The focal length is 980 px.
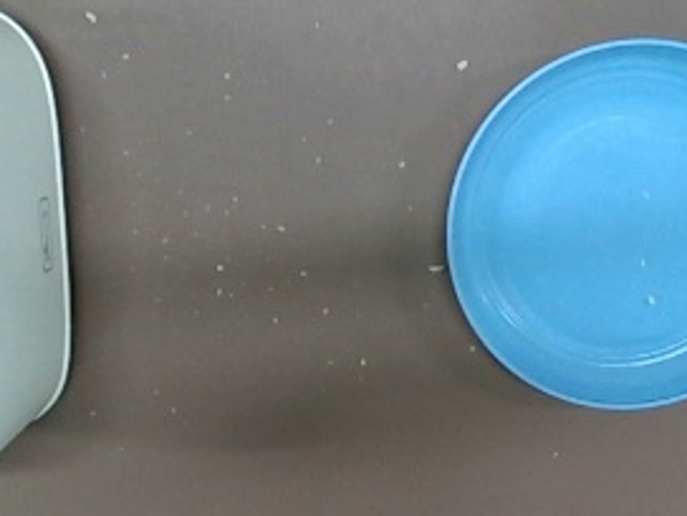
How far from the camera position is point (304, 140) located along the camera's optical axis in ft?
1.75

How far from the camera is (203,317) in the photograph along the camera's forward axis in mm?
556

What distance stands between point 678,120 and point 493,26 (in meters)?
0.11

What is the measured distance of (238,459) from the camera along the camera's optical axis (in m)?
0.57

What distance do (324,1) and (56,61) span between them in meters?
0.14

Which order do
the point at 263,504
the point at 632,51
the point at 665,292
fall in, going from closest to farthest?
the point at 632,51, the point at 665,292, the point at 263,504

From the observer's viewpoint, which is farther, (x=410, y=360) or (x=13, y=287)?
(x=410, y=360)

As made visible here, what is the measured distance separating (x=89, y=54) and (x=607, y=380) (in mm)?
332

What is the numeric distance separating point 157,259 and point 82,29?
128 mm

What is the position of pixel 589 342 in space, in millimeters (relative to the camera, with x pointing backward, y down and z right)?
(-542, 48, 138)

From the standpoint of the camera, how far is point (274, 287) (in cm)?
55.1

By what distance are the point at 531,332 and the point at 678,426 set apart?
0.356ft

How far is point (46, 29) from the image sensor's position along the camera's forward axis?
526 millimetres

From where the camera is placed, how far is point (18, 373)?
0.48 metres

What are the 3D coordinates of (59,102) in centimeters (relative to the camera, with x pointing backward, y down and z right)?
(-53.3, -8.2, -15.1)

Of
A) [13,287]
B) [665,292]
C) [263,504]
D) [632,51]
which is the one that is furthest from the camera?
[263,504]

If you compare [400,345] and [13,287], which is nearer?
[13,287]

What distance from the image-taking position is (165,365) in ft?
1.85

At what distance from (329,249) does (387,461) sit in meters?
0.13

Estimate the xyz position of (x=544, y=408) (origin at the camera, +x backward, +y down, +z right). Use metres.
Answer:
(-0.560, 0.087, 0.116)

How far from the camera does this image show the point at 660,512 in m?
0.57

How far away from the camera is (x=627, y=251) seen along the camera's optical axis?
0.53 meters
